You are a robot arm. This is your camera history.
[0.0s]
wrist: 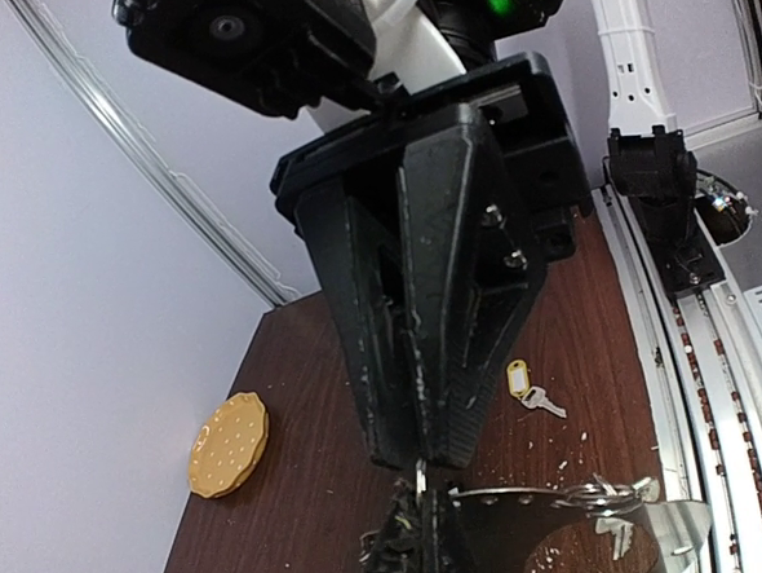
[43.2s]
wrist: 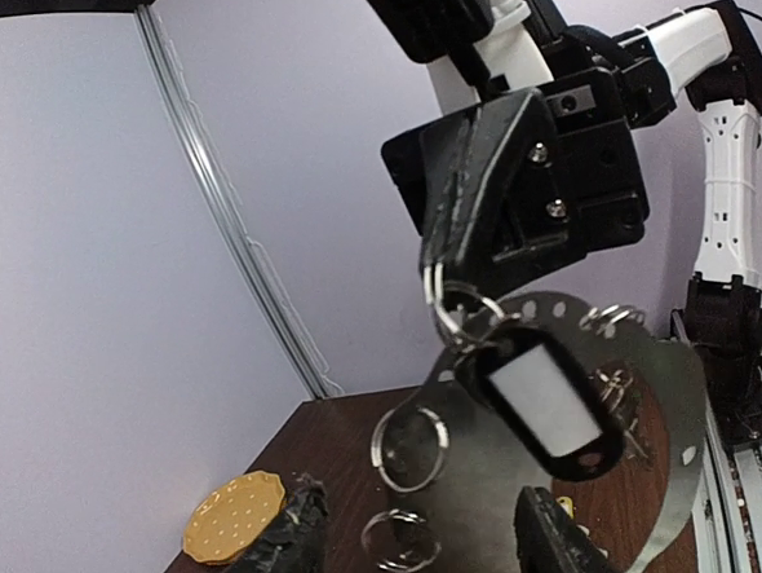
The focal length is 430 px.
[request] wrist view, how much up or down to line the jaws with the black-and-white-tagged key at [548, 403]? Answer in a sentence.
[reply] To line the gripper up with the black-and-white-tagged key at [548, 403] in its own frame, it must move 2.8 cm up.
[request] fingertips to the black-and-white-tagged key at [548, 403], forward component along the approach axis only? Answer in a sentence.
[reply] Along where the gripper points, the separation between its tips and the black-and-white-tagged key at [548, 403] is 0.6 cm.
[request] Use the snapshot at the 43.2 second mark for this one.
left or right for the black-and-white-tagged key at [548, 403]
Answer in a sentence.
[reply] With the gripper as reference, the black-and-white-tagged key at [548, 403] sits to the right.
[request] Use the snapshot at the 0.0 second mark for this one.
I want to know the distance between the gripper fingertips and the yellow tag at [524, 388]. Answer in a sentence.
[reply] Measured at the fingertips, my distance to the yellow tag at [524, 388] is 36.5 cm.
